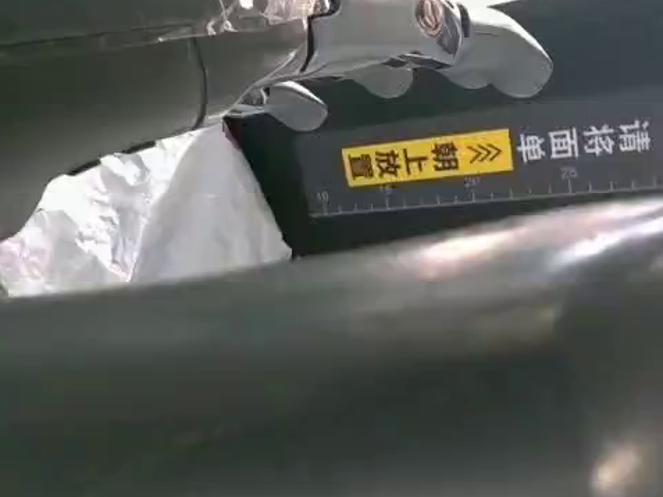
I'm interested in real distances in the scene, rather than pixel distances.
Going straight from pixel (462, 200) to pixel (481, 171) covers 0.7 inches.
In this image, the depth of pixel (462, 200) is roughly 10.9 inches.
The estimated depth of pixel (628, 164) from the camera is 9.6 inches.
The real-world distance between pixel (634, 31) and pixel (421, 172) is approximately 4.3 inches.
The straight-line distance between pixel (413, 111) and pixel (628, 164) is 3.9 inches.
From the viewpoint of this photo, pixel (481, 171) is 10.6 inches away.
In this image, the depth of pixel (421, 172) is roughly 11.1 inches.
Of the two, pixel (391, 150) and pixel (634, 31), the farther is pixel (391, 150).
